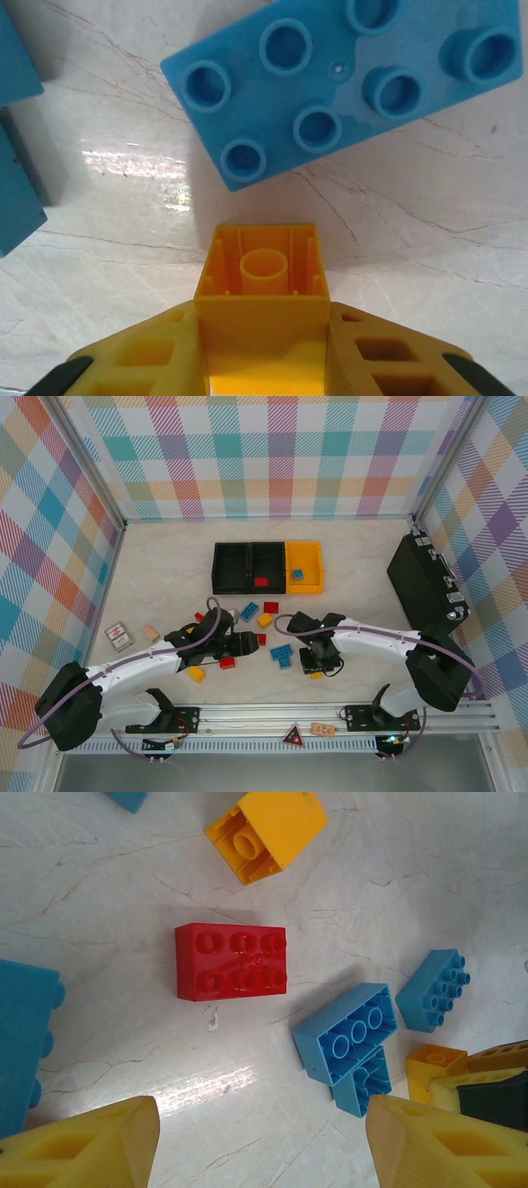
Distance, the blue six-stud brick at (346, 83) to the yellow brick at (264, 281)?
Answer:
2.0 in
Please give distance of pixel (320, 182) from pixel (266, 343).
Answer:
1.8 in
Nearer to camera: the blue six-stud brick at (346, 83), or pixel (237, 244)?
Answer:
the blue six-stud brick at (346, 83)
